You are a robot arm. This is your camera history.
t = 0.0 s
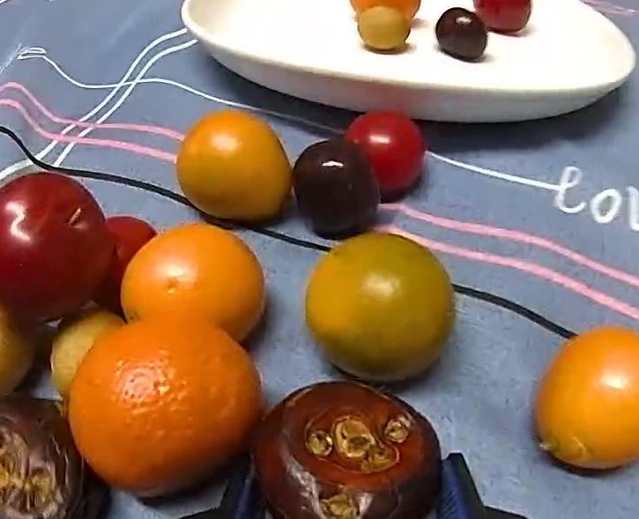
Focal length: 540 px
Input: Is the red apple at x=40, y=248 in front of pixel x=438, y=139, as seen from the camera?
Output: Yes.
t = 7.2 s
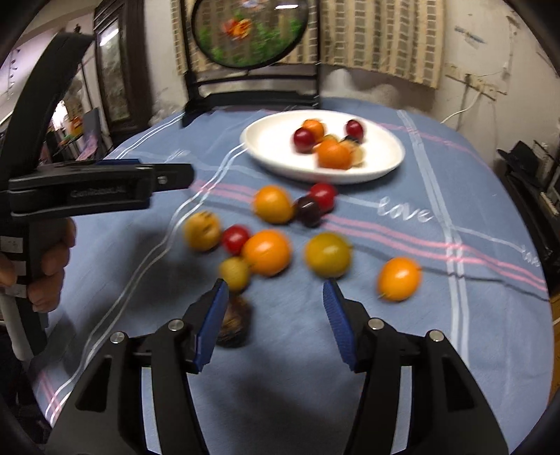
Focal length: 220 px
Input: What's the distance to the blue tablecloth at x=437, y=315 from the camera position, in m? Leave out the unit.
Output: 0.138
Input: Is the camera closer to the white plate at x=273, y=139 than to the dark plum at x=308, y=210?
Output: No.
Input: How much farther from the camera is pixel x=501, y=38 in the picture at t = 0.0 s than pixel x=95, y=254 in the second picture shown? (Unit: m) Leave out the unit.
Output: 0.109
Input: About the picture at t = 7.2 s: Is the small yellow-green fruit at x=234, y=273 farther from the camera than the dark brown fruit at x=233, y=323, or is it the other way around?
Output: small yellow-green fruit
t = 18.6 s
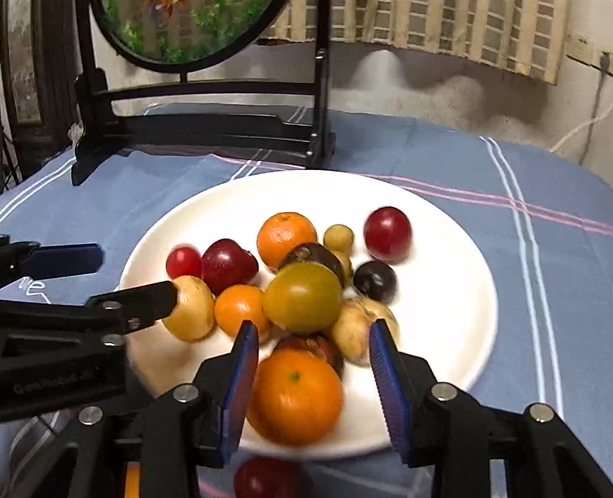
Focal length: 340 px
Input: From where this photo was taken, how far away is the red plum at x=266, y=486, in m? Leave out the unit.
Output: 0.121
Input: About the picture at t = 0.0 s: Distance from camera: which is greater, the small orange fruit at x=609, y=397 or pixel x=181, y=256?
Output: pixel x=181, y=256
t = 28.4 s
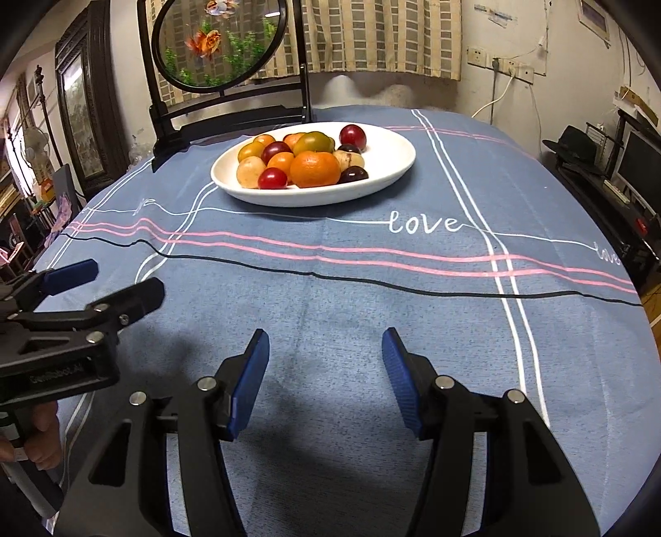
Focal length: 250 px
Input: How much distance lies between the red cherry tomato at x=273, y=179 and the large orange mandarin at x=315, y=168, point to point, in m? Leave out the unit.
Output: 0.060
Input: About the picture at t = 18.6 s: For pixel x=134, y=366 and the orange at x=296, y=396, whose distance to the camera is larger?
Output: pixel x=134, y=366
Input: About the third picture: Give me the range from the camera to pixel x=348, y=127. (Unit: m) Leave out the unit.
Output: 0.459
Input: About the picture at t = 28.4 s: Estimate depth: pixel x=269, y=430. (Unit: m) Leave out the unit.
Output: 0.112
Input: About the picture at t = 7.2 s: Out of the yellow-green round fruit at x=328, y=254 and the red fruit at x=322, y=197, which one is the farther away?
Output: red fruit
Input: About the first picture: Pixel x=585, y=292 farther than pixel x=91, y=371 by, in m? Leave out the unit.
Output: 0.055
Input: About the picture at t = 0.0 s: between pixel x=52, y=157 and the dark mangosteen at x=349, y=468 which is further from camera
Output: pixel x=52, y=157
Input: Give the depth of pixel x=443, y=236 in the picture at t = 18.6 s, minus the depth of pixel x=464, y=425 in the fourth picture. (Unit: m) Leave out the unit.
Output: 0.195
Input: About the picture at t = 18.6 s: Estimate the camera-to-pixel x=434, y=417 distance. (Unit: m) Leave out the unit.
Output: 0.067
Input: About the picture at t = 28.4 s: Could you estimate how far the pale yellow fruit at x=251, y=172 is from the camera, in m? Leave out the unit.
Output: 0.257
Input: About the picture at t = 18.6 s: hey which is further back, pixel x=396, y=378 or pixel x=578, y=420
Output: pixel x=578, y=420
